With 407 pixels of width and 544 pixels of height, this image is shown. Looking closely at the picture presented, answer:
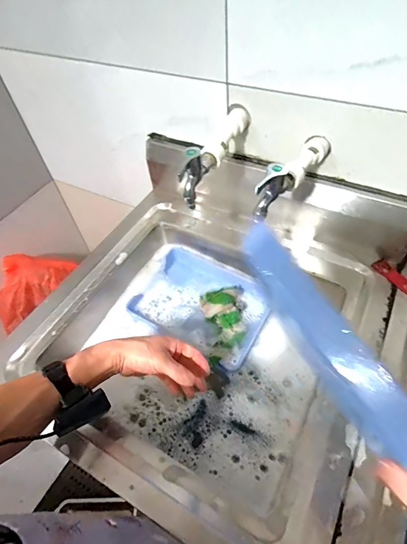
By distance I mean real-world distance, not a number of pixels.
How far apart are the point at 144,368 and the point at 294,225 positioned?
0.46 m

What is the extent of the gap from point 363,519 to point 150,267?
61.9 centimetres

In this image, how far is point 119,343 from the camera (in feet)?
1.62

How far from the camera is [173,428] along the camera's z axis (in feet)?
1.99

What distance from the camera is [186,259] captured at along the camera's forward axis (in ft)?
2.71

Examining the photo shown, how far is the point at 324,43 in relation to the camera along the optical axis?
606mm

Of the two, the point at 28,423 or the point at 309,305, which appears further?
the point at 309,305

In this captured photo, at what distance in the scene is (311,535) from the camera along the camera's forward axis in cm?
40.1

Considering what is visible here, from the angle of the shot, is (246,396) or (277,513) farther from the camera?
(246,396)

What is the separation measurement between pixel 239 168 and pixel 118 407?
1.833ft

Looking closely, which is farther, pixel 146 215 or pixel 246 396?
pixel 146 215

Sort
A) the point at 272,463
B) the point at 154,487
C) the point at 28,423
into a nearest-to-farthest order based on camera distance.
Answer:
the point at 28,423 → the point at 154,487 → the point at 272,463

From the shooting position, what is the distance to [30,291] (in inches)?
40.46

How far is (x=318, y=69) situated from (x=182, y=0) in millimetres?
686

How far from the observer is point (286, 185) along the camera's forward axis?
53.0 centimetres

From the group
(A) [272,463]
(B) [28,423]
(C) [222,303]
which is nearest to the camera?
(B) [28,423]

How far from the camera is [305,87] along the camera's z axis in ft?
2.14

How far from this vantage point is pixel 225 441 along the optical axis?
0.58 metres

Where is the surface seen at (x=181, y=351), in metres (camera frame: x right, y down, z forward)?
(-0.036, 0.131, 0.539)

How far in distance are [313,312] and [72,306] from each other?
0.49 metres

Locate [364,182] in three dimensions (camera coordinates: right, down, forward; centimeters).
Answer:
(29.5, -16.5, 60.2)

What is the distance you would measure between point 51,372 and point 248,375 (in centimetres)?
37.3

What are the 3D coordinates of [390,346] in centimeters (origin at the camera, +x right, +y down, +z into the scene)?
(31.5, 12.5, 55.0)
